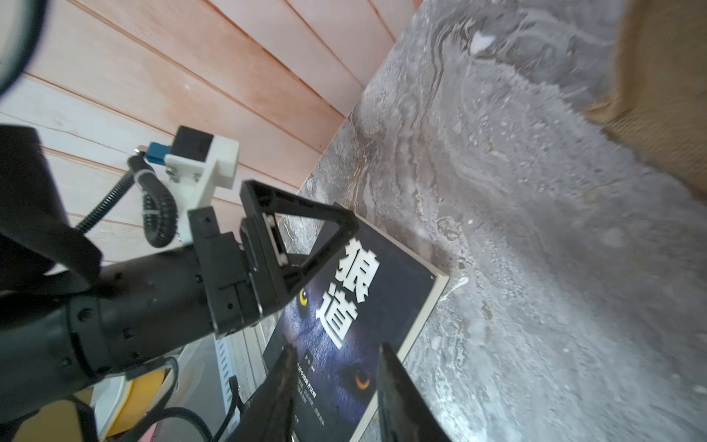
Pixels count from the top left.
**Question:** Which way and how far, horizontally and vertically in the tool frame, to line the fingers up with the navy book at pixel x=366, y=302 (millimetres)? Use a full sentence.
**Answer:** The gripper should go 23 millimetres to the right and 79 millimetres down.

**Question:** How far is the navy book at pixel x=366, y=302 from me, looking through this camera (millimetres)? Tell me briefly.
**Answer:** 228 millimetres.

